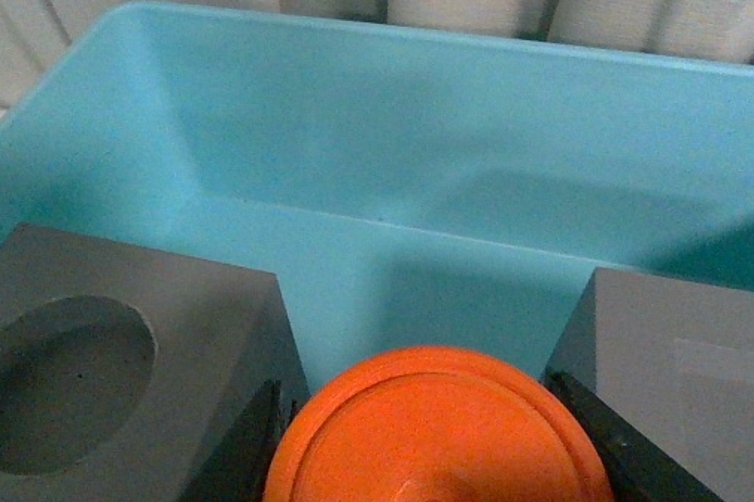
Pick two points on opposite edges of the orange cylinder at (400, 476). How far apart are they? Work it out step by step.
Physical size: about 4.4 cm
Endpoints: (268, 476), (605, 476)
Size in pixels = 605 - 268 = 337 px
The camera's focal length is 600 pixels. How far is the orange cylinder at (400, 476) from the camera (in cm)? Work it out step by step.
Distance = focal length * physical size / size in pixels = 600 * 4.4 / 337 = 7.8 cm
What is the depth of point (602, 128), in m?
0.223
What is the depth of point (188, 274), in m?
0.175
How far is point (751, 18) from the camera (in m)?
0.197
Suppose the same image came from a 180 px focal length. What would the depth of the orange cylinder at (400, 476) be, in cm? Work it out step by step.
Distance = focal length * physical size / size in pixels = 180 * 4.4 / 337 = 2.4 cm
